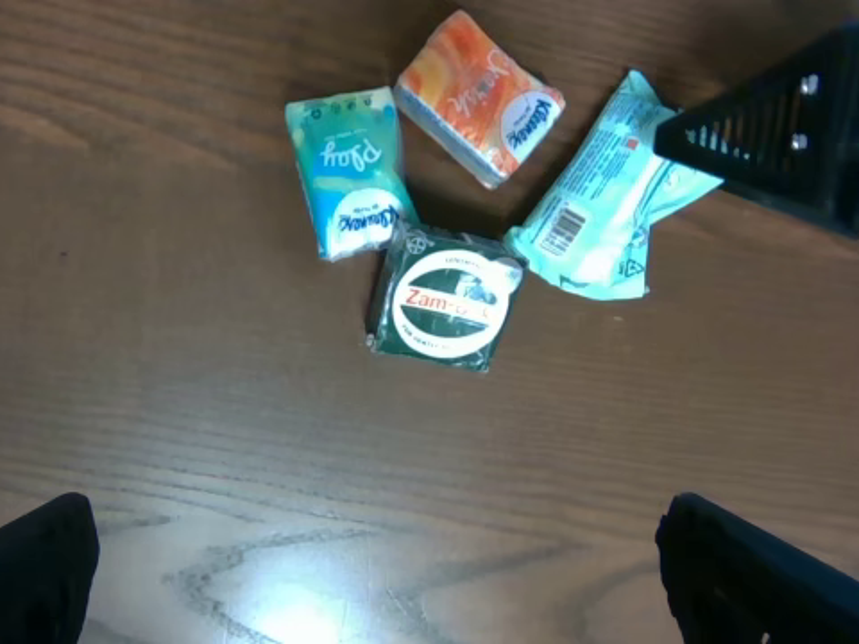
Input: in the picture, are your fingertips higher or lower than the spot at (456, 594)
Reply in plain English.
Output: In the picture, the fingertips appear higher than the spot at (456, 594).
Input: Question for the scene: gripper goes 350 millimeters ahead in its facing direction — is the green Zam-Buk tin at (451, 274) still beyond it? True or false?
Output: false
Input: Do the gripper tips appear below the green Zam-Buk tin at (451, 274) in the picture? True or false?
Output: True.
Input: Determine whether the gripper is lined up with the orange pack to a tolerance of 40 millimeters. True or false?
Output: false
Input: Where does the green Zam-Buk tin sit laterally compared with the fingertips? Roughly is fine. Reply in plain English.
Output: The left-right offset of the green Zam-Buk tin with respect to the end effector is 36 millimeters right.
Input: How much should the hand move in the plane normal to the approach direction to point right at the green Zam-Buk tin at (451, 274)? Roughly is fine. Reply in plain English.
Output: To line the gripper up with the green Zam-Buk tin at (451, 274) in its own frame, it should move 36 millimeters right and 28 millimeters down.
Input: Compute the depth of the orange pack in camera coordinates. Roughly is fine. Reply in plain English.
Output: From where the picture was taken, the orange pack is about 285 millimeters away.
